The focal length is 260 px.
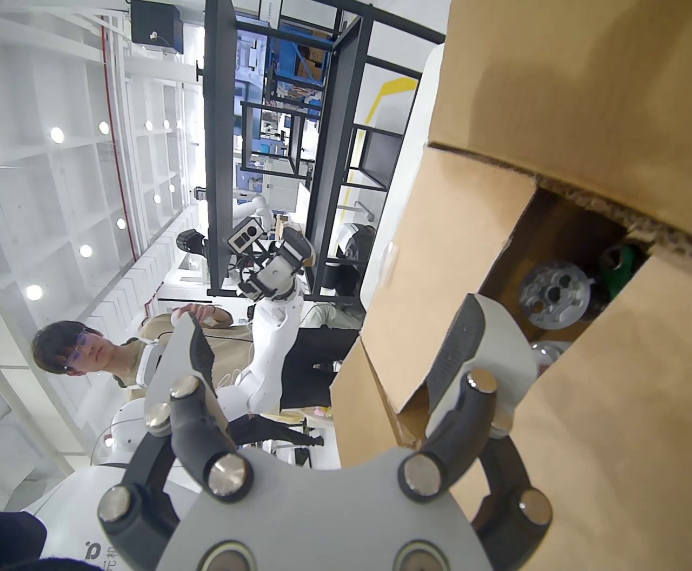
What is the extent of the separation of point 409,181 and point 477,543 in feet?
1.947

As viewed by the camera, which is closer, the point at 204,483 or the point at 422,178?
the point at 204,483

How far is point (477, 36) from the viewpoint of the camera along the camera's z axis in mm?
129

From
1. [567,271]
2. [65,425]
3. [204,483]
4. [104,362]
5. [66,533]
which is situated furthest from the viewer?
[65,425]

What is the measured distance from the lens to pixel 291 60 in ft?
8.155

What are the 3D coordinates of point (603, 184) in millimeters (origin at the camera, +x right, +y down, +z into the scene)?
(104, -41, 91)

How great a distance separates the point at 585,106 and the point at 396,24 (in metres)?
0.756

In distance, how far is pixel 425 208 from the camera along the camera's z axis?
0.708ft

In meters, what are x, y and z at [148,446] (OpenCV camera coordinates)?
(-0.054, 0.045, 0.074)

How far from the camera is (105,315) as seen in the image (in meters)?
3.694

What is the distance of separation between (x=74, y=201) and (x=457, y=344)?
5.293m

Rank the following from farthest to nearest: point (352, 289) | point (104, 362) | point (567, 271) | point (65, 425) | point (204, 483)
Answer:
point (65, 425), point (352, 289), point (104, 362), point (567, 271), point (204, 483)

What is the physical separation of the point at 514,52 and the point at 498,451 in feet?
0.559

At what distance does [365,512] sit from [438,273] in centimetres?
17.6

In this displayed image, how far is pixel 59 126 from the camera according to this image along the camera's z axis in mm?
3080

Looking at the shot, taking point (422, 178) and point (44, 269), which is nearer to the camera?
point (422, 178)

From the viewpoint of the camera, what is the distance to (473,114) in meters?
0.148

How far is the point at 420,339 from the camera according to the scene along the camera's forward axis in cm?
22.5

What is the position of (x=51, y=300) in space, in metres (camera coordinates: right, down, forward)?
(-3.823, 0.116, 3.342)

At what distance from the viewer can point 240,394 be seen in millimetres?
679

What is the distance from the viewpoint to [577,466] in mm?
102

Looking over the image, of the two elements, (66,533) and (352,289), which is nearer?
(66,533)

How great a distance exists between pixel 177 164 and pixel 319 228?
216.85 inches
